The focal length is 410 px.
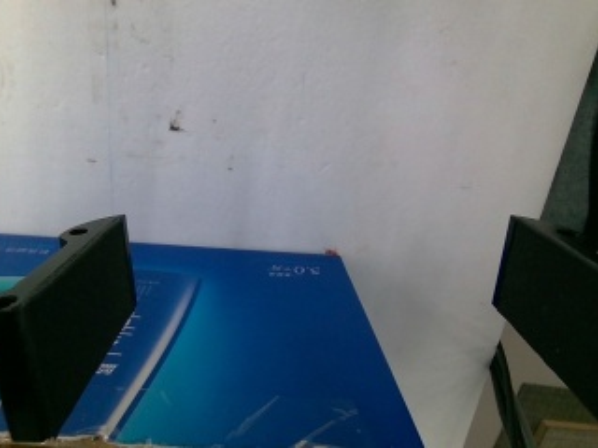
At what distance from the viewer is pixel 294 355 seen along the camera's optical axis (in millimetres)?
181

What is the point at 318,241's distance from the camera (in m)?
0.29

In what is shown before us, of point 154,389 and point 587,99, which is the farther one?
point 587,99

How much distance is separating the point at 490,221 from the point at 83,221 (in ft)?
0.93

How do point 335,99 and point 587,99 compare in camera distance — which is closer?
point 335,99

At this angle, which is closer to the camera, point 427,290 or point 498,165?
point 498,165

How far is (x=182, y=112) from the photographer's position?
0.25 metres

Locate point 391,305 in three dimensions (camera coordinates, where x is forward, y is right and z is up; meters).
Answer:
(0.312, 0.070, -0.062)

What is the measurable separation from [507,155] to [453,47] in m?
0.08

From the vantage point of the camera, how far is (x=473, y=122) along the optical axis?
0.887ft

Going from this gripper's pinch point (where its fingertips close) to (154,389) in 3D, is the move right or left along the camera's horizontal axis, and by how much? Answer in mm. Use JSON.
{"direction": "left", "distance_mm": 59}

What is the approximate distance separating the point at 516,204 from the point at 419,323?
11.3 cm

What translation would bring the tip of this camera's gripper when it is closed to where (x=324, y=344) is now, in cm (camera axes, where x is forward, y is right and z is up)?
(7.7, 0.8, -4.9)

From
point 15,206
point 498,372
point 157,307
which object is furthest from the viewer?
point 498,372

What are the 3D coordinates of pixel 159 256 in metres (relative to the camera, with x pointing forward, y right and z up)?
(0.258, -0.090, -0.021)

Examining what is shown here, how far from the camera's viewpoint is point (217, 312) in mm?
205

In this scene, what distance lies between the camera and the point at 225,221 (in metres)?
0.27

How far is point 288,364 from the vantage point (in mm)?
174

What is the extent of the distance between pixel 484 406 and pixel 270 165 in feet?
0.97

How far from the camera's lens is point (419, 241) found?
0.30 meters

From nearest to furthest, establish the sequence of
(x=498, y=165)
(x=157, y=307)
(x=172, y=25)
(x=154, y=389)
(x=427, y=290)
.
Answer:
(x=154, y=389) → (x=157, y=307) → (x=172, y=25) → (x=498, y=165) → (x=427, y=290)

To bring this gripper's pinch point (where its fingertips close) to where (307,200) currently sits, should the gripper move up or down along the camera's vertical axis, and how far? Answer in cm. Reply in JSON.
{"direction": "up", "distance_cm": 2.3}

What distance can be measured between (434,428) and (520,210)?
205 mm

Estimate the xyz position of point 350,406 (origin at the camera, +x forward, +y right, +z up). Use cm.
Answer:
(15.6, 1.9, -7.0)

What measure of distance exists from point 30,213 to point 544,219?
17.51 inches

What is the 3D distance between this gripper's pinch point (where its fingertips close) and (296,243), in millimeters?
172

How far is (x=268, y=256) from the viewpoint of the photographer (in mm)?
275
